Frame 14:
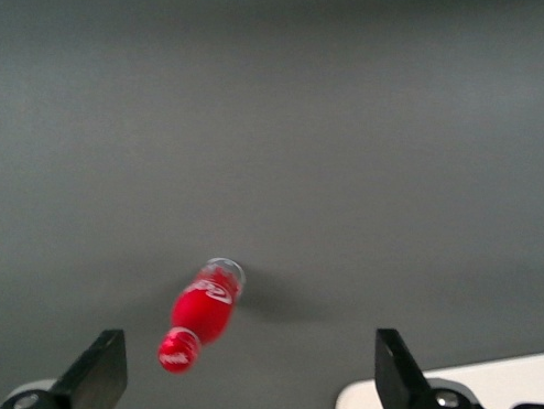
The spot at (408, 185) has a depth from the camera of 0.48 meters.
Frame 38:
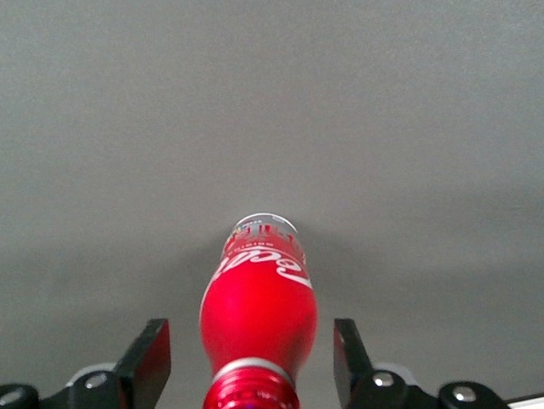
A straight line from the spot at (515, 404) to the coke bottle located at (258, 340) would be 0.27 meters long.
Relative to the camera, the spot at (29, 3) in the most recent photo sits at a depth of 0.26 meters.
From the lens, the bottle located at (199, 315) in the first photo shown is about 0.37 meters away.
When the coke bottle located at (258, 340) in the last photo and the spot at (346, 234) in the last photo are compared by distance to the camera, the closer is the coke bottle located at (258, 340) in the last photo.
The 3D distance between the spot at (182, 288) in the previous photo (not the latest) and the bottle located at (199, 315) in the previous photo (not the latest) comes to 0.14 meters.
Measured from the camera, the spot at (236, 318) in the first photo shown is 0.51 meters away.
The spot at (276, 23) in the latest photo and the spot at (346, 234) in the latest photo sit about 0.15 meters from each other.
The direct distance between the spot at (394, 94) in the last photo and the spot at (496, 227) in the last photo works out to 0.12 meters.
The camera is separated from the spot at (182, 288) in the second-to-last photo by 0.51 meters.
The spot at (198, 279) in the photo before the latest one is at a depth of 0.44 meters.
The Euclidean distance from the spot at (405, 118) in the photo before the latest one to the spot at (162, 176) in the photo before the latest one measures 0.28 meters.
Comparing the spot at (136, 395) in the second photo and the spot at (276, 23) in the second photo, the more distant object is the spot at (276, 23) in the second photo.
